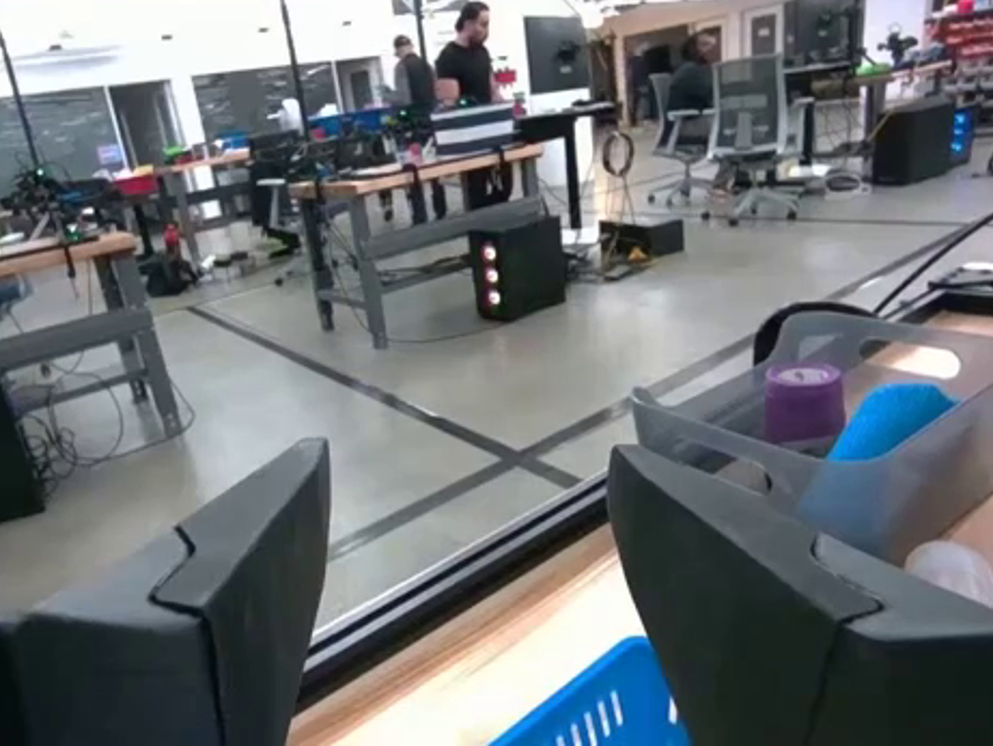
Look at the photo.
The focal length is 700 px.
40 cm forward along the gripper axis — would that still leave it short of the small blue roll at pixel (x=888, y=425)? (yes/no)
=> no
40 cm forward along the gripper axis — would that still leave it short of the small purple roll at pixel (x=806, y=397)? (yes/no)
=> no
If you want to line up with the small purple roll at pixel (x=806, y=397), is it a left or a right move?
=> right
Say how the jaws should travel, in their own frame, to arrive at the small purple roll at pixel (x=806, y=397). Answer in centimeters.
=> 23.8 cm to the right, 11.2 cm down, 30.4 cm forward
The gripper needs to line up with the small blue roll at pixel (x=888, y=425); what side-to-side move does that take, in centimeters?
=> 23.4 cm to the right
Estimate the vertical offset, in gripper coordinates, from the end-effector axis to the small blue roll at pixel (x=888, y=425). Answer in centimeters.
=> 9.4 cm down
